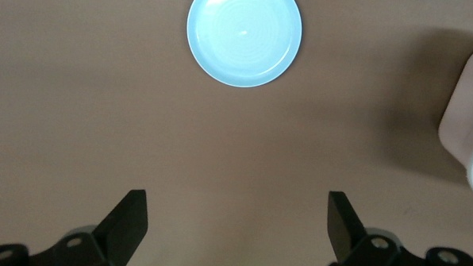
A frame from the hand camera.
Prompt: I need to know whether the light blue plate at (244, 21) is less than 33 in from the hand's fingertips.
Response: Yes

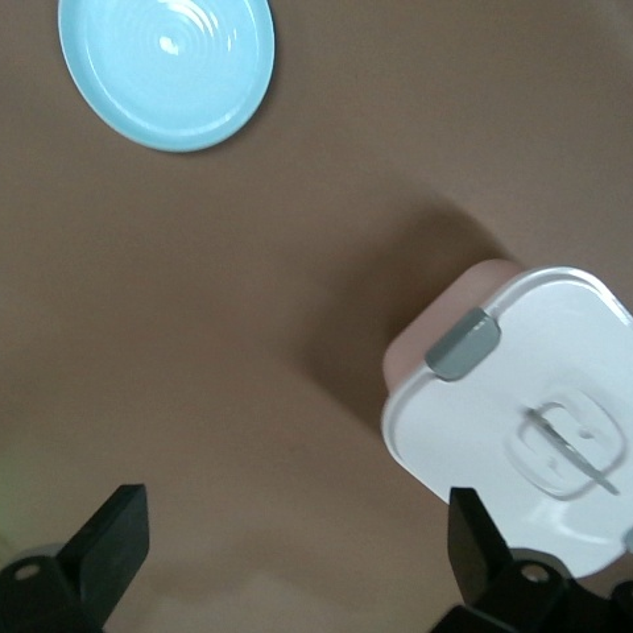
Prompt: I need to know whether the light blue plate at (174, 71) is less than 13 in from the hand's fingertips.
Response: No

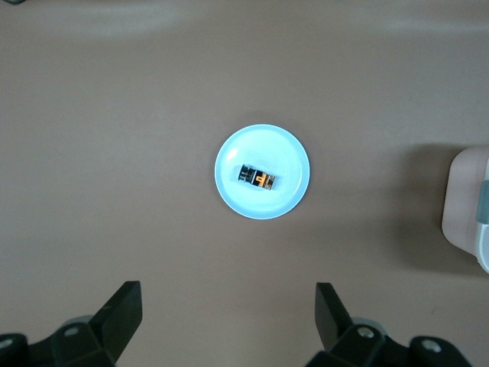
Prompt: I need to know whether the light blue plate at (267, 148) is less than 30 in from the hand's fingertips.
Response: Yes

